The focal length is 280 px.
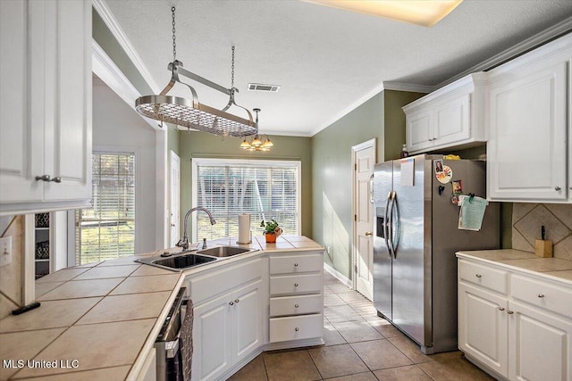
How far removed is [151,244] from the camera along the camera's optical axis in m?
3.74

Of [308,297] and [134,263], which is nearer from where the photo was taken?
[134,263]

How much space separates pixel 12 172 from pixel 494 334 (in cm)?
279

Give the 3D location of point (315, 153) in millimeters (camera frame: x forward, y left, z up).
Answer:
(5691, -595, 750)

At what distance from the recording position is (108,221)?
12.0 feet

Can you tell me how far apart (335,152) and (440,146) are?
2020mm

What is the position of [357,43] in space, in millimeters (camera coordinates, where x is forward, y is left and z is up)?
(2330, -603, 1236)

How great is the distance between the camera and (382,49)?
243cm

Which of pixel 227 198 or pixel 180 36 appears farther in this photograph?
pixel 227 198

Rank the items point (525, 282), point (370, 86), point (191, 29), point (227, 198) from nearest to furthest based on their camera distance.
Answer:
point (525, 282), point (191, 29), point (370, 86), point (227, 198)

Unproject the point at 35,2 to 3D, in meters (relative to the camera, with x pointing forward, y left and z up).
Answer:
(0.85, 0.77, 0.58)

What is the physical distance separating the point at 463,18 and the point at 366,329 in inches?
111

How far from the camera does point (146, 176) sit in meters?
3.73

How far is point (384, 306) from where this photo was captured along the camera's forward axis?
2928 millimetres

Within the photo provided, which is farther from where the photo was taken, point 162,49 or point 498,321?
point 162,49

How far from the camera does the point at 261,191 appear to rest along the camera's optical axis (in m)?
5.74

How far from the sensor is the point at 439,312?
238cm

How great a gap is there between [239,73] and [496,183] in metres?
2.58

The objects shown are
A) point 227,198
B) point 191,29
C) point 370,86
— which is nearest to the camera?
point 191,29

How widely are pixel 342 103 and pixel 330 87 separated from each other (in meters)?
0.66

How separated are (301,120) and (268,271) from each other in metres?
3.11

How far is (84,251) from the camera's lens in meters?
3.57

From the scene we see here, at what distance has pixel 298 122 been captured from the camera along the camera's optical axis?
4957mm
